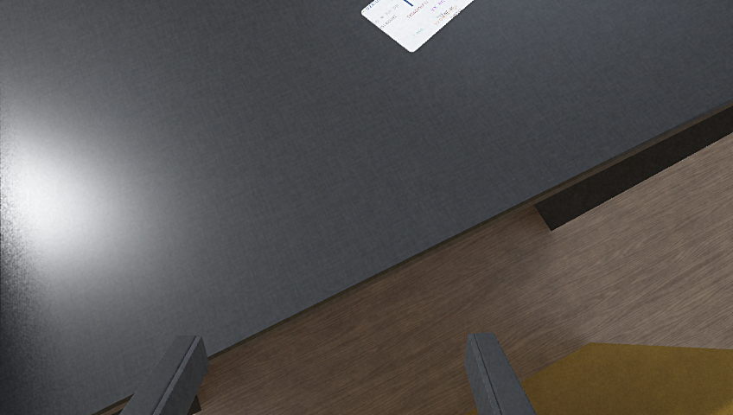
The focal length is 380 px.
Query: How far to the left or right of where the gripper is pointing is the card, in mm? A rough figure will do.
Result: 42 mm right.
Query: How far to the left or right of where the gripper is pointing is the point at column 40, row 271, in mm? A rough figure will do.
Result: 189 mm left.
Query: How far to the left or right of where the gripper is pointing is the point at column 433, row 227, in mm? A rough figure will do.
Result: 49 mm right.
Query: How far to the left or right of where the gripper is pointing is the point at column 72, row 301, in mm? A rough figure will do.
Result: 166 mm left.
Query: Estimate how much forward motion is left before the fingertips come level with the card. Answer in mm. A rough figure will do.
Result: 244 mm.
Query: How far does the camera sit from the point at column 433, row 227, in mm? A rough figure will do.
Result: 236 mm.
